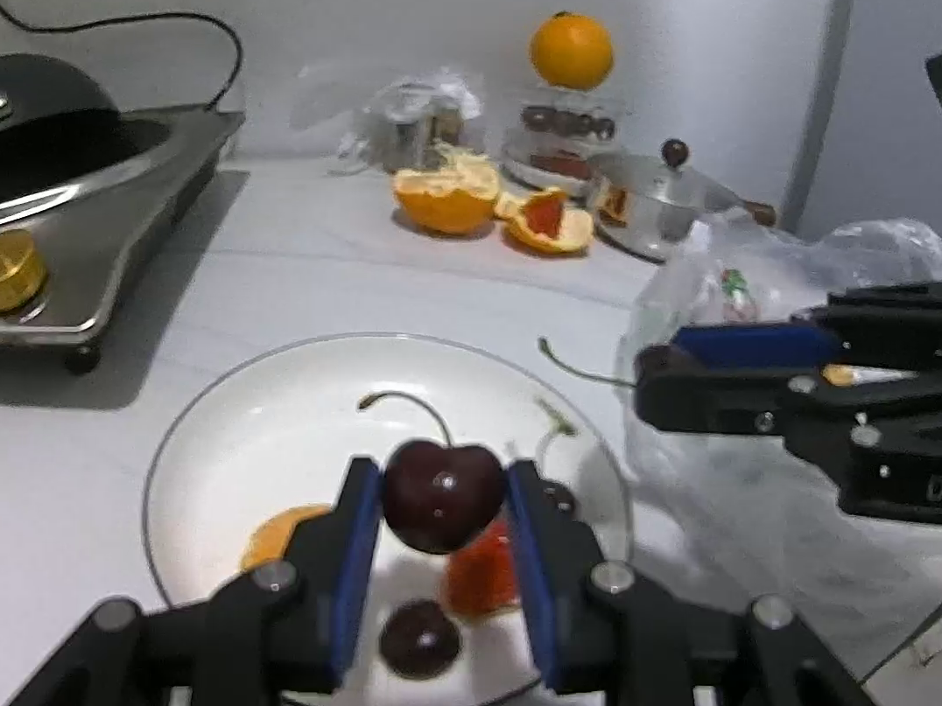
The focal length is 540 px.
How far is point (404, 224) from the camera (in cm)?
48.1
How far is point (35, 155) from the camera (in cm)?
30.5
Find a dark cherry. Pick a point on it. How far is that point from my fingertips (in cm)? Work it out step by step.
Where the fingertips would meet: at (437, 482), depth ~ 13.1 cm
Dark cherry: at (441, 496), depth ~ 10.8 cm
Forward = object depth - fingertip depth = 10.8 - 13.1 = -2.3 cm
Right of the fingertips ~ 0.1 cm
Down from the fingertips ~ -0.3 cm
Distance = sqrt(forward**2 + right**2 + down**2) = sqrt((-2.3)**2 + 0.1**2 + (-0.3)**2) = 2.3 cm
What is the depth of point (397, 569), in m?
0.188
